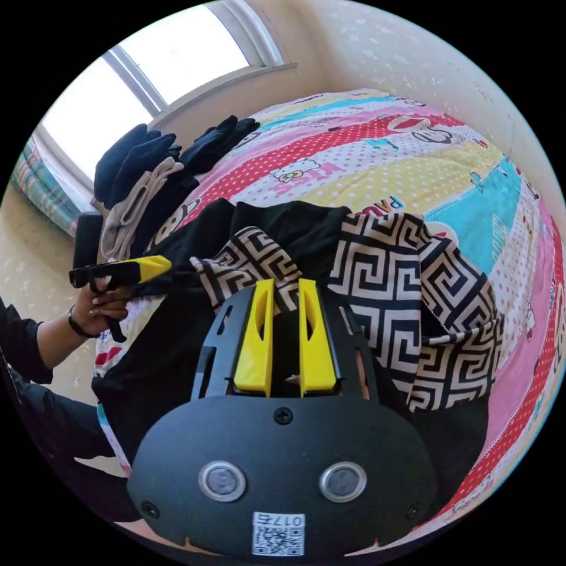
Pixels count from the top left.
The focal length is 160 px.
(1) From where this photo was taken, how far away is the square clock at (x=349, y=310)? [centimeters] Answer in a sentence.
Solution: I can't tell, because I don't see any square clock.
(2) Depth estimate for the bedspread at (x=377, y=159), please. [centimeters] Tell me briefly.
Solution: The camera is 18.0 centimeters from the bedspread at (x=377, y=159).
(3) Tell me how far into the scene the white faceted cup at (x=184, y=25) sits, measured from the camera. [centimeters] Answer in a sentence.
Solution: The camera can't see the white faceted cup from here.
